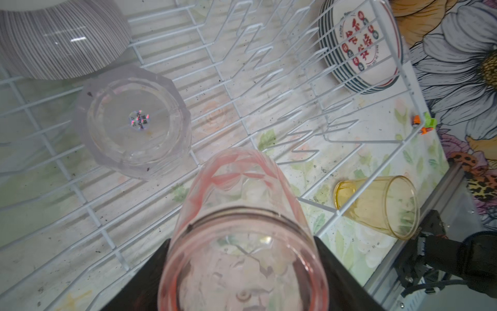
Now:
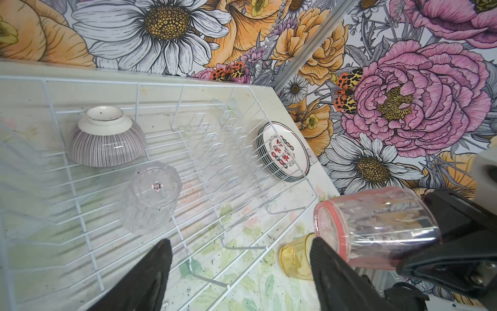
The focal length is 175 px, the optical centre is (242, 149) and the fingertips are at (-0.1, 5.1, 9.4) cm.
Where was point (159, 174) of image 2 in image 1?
[140, 95]
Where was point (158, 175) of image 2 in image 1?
[140, 98]
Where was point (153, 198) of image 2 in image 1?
[131, 144]
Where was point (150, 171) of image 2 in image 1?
[119, 90]
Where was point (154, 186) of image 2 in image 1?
[134, 120]
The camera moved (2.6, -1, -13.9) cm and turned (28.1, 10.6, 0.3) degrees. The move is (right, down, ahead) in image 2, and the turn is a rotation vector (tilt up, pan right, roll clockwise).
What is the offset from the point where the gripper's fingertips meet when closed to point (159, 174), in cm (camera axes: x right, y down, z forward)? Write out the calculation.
Same point in image 1: (140, 95)
Lens distortion: small
With the camera's turn undone = (140, 95) rotated by (-28.1, -10.6, -0.3) degrees = (95, 183)
Parallax in x = 95 - 159 = -64 px
Pixels from centre = 95 - 242 = -147 px
Depth = (focal length * move right - pixels from centre * move ahead) / parallax = (175 * 2.6 - (-147) * (-13.9)) / (-64) = (455 - 2043.3) / (-64) = -1588.3 / (-64) = 24.8 cm
Right of the camera ~ -11.8 cm
Down from the camera ~ 3.2 cm
From the fingertips = (right, down, depth) - fingertips = (-11.8, 3.2, 24.8) - (-0.1, 5.1, 9.4) = (-11.7, -1.9, 15.4) cm
Between the fingers? no
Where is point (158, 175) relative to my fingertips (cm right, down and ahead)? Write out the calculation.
Same point in image 1: (140, 98)
Lens distortion: small
With the camera's turn undone = (140, 98) rotated by (-28.1, -10.6, -0.3) degrees = (93, 186)
Parallax in x = 93 - 158 = -65 px
Pixels from centre = 93 - 242 = -149 px
Depth = (focal length * move right - pixels from centre * move ahead) / parallax = (175 * 2.6 - (-149) * (-13.9)) / (-65) = (455 - 2071.1) / (-65) = -1616.1 / (-65) = 24.9 cm
Right of the camera ~ -11.9 cm
Down from the camera ~ 3.5 cm
From the fingertips = (right, down, depth) - fingertips = (-11.9, 3.5, 24.9) - (-0.1, 5.1, 9.4) = (-11.8, -1.6, 15.5) cm
Between the fingers? no
